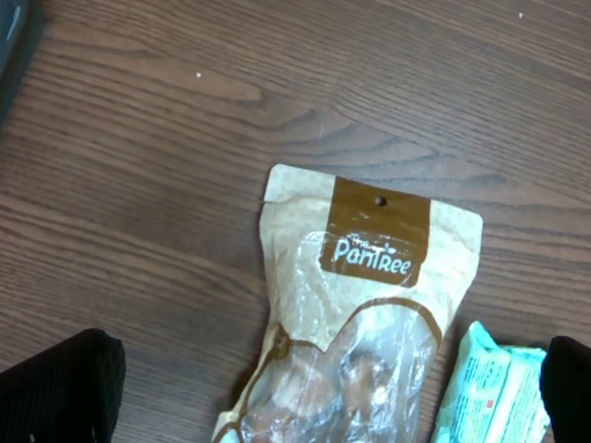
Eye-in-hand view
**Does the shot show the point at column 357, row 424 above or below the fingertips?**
Below.

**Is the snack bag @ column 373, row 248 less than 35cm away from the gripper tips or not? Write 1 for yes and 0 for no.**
1

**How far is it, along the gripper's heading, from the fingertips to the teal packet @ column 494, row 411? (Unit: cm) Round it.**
Around 13cm.

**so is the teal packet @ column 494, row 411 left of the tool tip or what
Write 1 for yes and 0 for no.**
0

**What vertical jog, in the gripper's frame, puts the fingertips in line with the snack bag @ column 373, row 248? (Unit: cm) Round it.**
Down: 8cm.

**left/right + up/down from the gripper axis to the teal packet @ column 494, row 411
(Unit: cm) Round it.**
Right: 11cm, down: 18cm.

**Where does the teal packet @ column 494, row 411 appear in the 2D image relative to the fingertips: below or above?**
Below.

